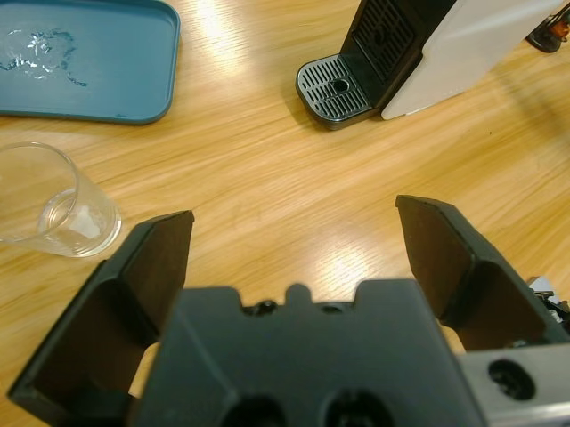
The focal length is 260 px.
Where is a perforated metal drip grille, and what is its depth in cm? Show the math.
Position in the image: (333, 93)
Opposite edges: (313, 61), (347, 117)
Span in pixels = √((347 - 313)² + (117 - 61)²) = 66 px
Real span ≈ 8.1 cm
Depth = focal length · real span / span in pixels = 260 · 8.1 / 66 = 31.9 cm
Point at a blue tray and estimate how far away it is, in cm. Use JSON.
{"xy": [95, 60], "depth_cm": 29.0}
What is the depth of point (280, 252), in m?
0.283
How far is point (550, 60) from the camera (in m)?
0.470
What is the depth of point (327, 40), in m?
0.366
